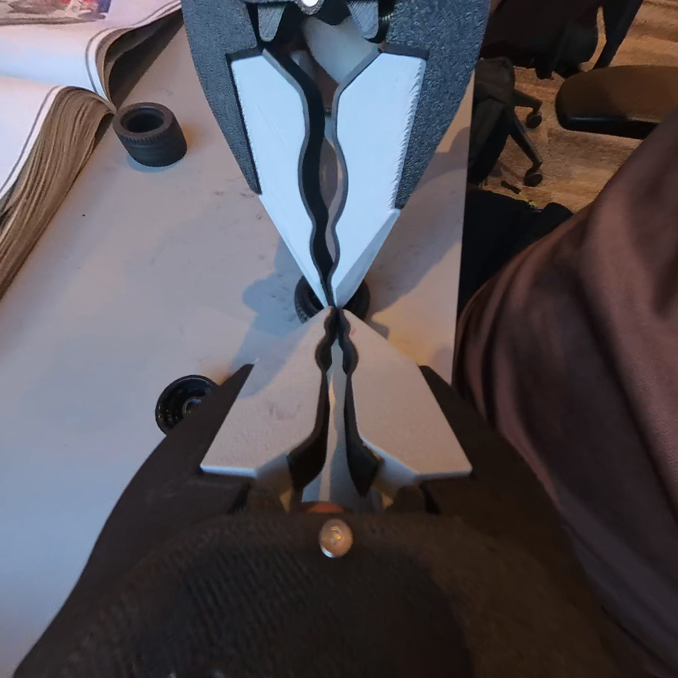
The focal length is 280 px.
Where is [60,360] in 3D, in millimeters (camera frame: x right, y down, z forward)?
(-157, 12, 161)

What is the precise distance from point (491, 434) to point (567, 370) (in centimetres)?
14.4

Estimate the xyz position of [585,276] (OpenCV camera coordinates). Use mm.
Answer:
(153, -39, 176)

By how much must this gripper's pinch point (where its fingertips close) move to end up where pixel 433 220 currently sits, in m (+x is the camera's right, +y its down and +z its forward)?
(0.072, -0.075, 0.063)

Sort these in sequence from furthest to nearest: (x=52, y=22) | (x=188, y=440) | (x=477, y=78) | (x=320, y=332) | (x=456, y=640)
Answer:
(x=477, y=78) > (x=52, y=22) > (x=320, y=332) > (x=188, y=440) > (x=456, y=640)

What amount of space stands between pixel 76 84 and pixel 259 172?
24.8 centimetres

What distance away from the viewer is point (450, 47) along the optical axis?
0.076 metres

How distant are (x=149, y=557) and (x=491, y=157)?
1.089 meters

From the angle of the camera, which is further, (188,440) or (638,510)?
(638,510)

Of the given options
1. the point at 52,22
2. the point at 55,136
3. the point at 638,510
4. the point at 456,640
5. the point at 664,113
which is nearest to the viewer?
the point at 456,640

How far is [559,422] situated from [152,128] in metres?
0.361

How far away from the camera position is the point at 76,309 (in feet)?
0.568

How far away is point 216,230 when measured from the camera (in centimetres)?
20.1

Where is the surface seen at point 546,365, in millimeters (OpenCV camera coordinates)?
(136, 17, 186)

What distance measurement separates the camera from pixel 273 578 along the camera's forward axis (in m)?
0.045

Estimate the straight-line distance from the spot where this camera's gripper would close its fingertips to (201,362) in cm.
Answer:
8.6

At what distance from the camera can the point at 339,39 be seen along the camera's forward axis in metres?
0.099

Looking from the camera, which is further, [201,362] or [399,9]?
[201,362]

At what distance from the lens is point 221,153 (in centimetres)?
23.0

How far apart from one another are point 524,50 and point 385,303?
119.2 cm

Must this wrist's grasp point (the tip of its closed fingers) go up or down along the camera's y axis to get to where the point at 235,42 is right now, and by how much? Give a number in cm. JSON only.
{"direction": "up", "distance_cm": 7.8}

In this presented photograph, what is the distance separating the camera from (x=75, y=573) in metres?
0.126

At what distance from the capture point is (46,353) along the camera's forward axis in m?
0.162

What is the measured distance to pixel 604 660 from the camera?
4.0 centimetres

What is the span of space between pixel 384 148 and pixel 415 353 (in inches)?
4.42

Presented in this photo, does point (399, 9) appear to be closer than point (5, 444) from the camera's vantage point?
Yes

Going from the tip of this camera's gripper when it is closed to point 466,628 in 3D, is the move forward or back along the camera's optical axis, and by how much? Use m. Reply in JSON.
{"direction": "back", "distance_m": 0.112}
